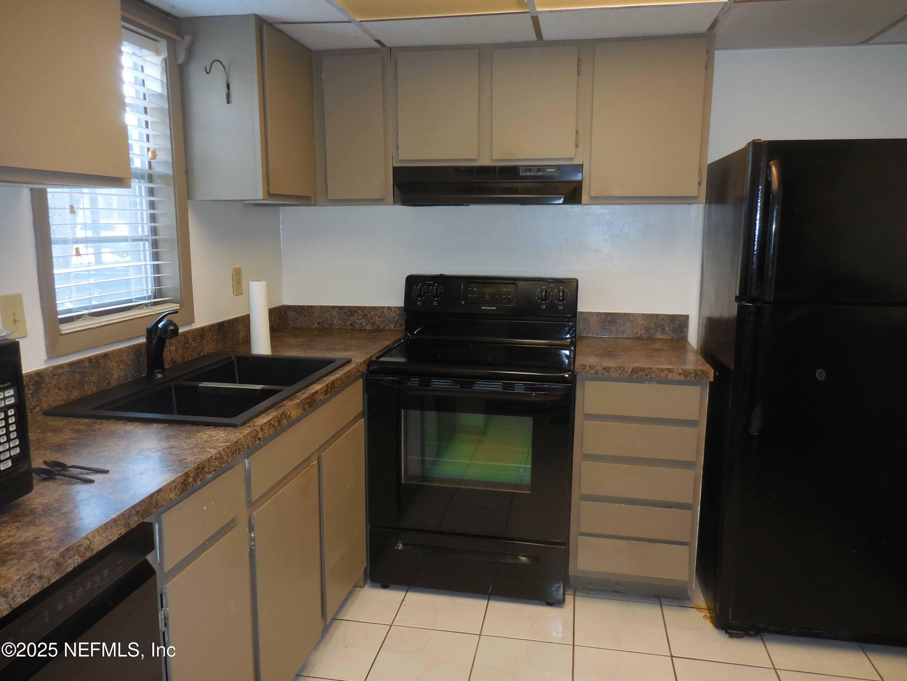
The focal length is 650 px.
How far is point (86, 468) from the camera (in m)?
1.290
